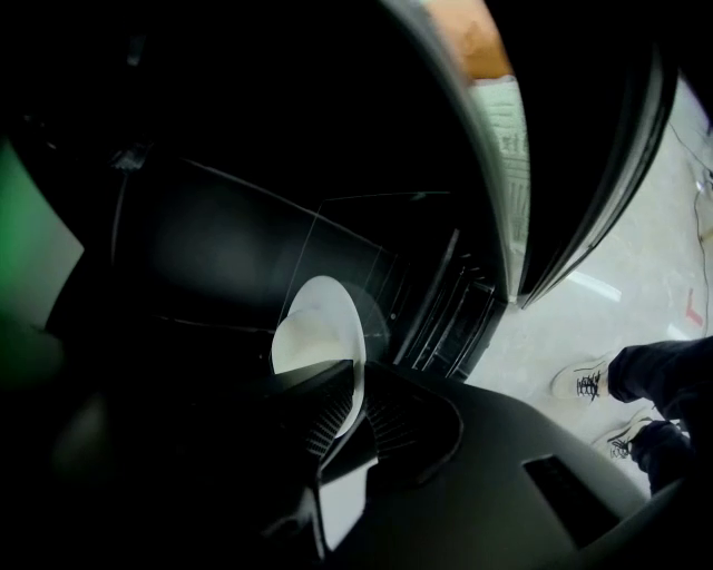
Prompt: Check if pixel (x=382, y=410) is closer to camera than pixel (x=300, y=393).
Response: no

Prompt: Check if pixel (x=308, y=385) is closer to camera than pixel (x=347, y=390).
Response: yes

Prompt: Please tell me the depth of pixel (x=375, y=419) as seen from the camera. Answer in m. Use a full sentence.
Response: The depth of pixel (x=375, y=419) is 0.083 m.

